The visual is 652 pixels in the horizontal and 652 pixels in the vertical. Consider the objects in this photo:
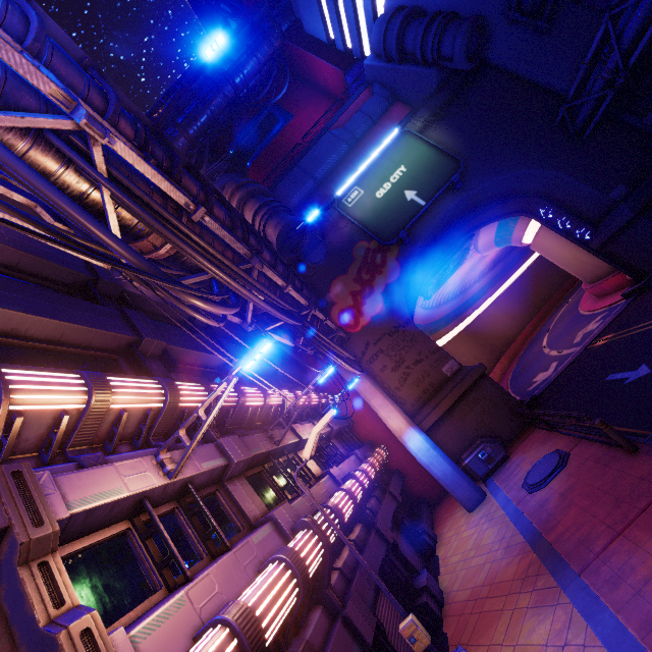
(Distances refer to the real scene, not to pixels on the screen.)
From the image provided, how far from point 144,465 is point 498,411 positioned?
1797 centimetres

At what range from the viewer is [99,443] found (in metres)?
6.30

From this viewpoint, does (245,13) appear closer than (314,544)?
No

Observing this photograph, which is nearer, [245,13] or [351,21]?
[351,21]

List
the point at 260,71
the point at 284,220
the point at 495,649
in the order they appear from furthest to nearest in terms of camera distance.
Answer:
1. the point at 260,71
2. the point at 284,220
3. the point at 495,649

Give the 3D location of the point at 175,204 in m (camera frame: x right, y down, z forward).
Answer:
(-3.26, -2.64, 7.07)

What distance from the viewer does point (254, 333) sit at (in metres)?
22.1

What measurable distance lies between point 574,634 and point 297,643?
17.0ft

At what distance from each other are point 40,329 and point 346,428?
17659 mm

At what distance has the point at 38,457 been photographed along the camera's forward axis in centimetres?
525

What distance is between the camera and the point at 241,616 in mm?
4426

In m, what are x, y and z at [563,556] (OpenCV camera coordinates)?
(5.77, 5.60, 7.91)

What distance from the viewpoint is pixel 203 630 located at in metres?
4.36

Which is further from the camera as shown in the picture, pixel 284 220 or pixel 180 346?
pixel 284 220

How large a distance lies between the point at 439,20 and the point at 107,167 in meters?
25.2

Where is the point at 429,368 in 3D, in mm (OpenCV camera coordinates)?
(6393, 2614, 20156)

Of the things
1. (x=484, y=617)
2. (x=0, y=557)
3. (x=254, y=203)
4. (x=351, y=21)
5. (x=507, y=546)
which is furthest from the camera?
(x=351, y=21)

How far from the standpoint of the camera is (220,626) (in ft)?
14.1

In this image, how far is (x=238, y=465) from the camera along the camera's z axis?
333 inches

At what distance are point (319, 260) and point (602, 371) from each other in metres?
17.5

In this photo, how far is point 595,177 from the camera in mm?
19891

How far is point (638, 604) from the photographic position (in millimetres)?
5605

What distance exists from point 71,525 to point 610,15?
1021 inches
